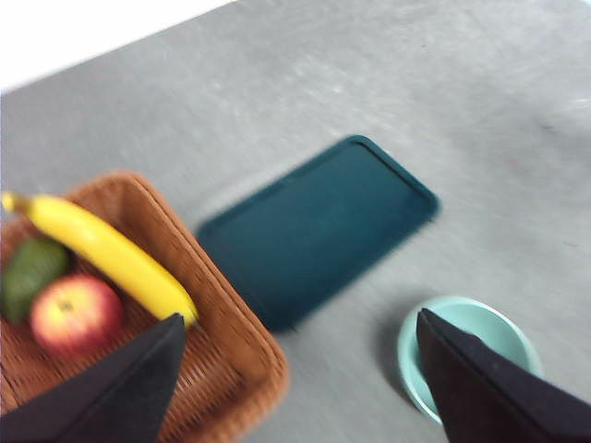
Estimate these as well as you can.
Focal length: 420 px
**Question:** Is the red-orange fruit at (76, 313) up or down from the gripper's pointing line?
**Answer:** down

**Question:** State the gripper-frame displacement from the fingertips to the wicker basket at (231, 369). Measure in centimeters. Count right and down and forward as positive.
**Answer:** -6.8, 19.7, 21.6

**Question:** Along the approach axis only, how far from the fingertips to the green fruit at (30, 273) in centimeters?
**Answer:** 23.3

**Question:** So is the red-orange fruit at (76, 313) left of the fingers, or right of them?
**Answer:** left

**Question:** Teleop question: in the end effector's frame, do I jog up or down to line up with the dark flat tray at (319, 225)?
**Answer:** down

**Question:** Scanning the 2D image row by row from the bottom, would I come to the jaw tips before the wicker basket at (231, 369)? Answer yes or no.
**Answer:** no

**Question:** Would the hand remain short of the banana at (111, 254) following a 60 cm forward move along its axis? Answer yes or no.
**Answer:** no

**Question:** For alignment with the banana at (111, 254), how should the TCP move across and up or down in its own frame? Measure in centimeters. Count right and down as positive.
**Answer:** -18.2, 9.7

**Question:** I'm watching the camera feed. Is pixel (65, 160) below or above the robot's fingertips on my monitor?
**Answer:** above

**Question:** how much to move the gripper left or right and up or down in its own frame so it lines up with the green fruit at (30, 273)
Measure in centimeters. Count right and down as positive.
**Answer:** -24.5, 10.5

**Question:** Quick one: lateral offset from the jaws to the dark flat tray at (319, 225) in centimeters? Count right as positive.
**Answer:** 1.8

